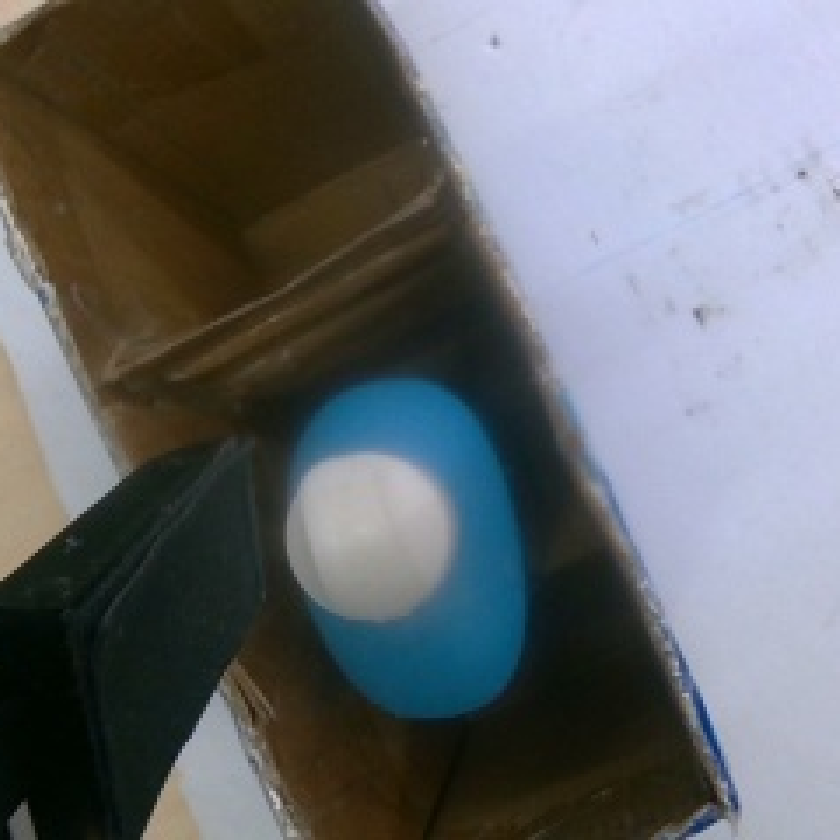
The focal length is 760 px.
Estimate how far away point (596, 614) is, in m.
0.330
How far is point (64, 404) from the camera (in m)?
0.364
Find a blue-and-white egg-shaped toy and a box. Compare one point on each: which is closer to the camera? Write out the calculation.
Blue-and-white egg-shaped toy: pixel (404, 526), depth ≈ 14.3 cm
Box: pixel (253, 243), depth ≈ 34.5 cm
Compare the depths: 14.3 < 34.5
Closer to the camera: blue-and-white egg-shaped toy
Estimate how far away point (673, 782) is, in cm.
19.1
